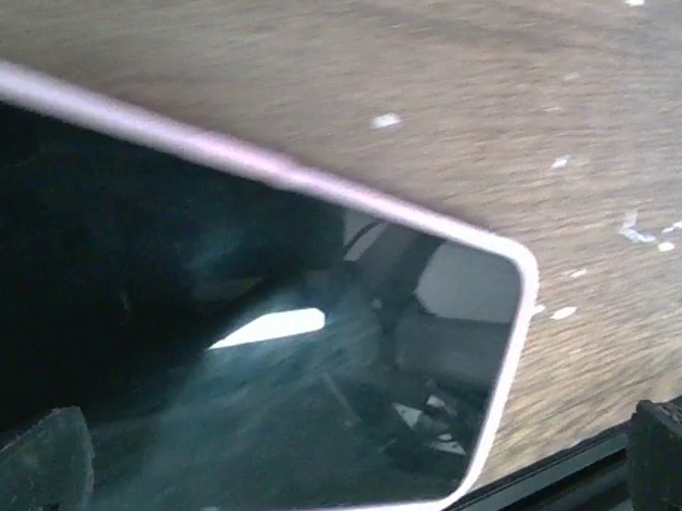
**What's the z-distance of point (x=664, y=188) from the camera?
[A] 21.4 centimeters [B] 38.7 centimeters**
[A]

**Compute the depth of point (x=676, y=80) in camera coordinates.
[A] 167.1 centimeters [B] 20.4 centimeters [C] 41.2 centimeters [D] 82.9 centimeters**
[B]

**Find the distance between point (x=521, y=483) and point (x=104, y=157).
[A] 26.6 centimeters [B] 17.2 centimeters**
[B]

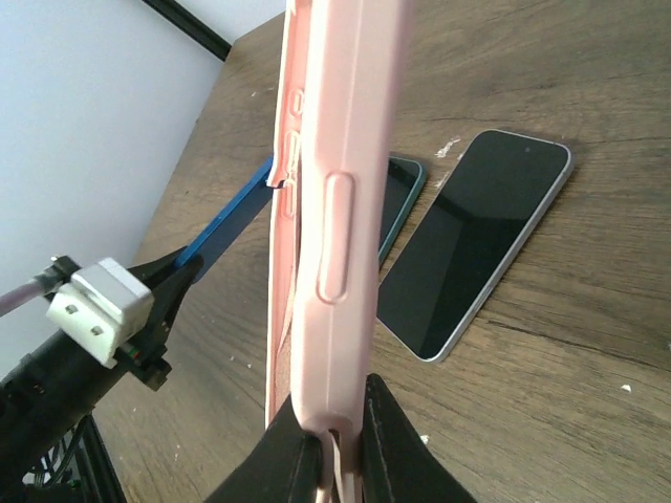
**What's the z-distance of point (x=175, y=20) from the camera?
[A] 52.6 centimeters [B] 78.4 centimeters**
[B]

**Compute the depth of point (x=243, y=457) in camera coordinates.
[A] 33.5 centimeters [B] 48.6 centimeters**
[A]

**Find the distance between point (x=135, y=71) and point (x=49, y=176).
[A] 11.9 centimeters [B] 52.5 centimeters [C] 5.7 centimeters [D] 25.0 centimeters**
[D]

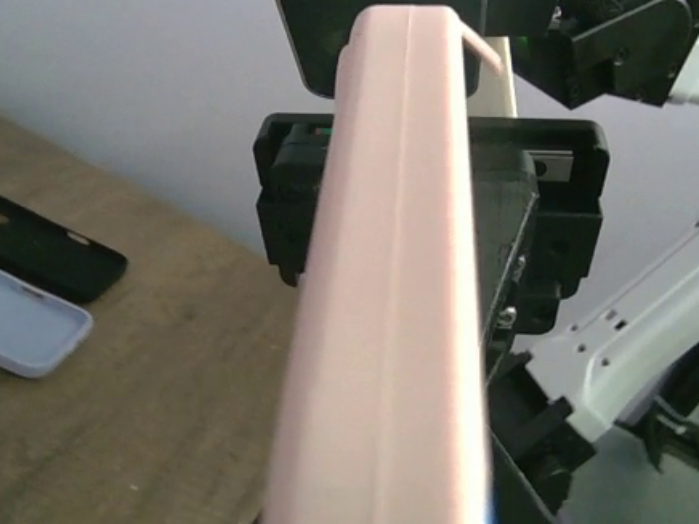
**What's the z-distance of point (x=618, y=205) from the camera?
[A] 129.8 centimeters [B] 68.6 centimeters**
[B]

**Compute the depth of point (x=393, y=213) in camera coordinates.
[A] 7.5 centimeters [B] 4.3 centimeters**
[A]

**Find the distance between point (x=618, y=205) and point (x=167, y=210).
[A] 36.2 centimeters [B] 50.8 centimeters**
[B]

